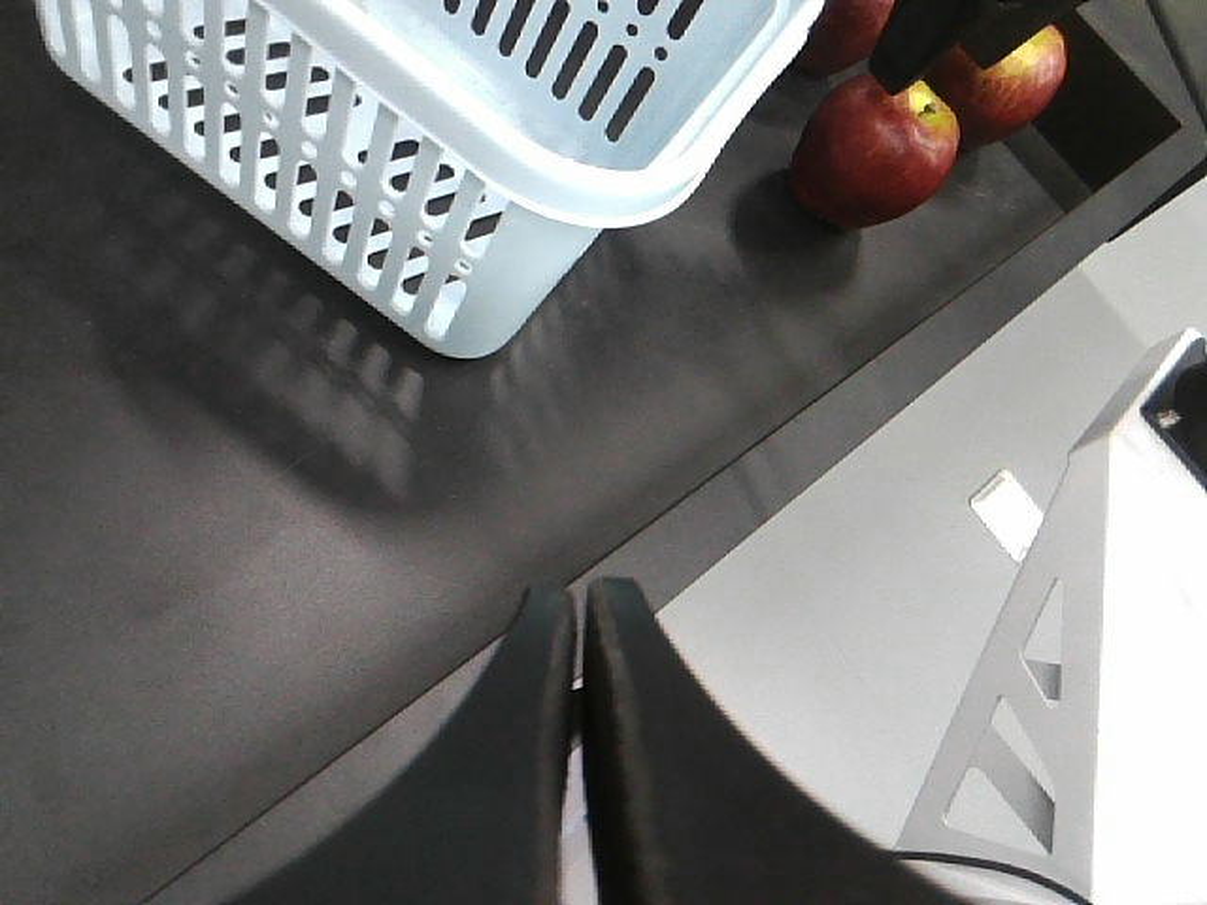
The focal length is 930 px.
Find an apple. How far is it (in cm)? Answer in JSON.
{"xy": [874, 155], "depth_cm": 47.2}
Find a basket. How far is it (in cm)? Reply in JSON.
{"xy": [442, 149], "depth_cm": 27.9}
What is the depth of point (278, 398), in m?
0.357
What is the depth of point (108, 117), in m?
0.383
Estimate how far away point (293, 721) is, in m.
0.309
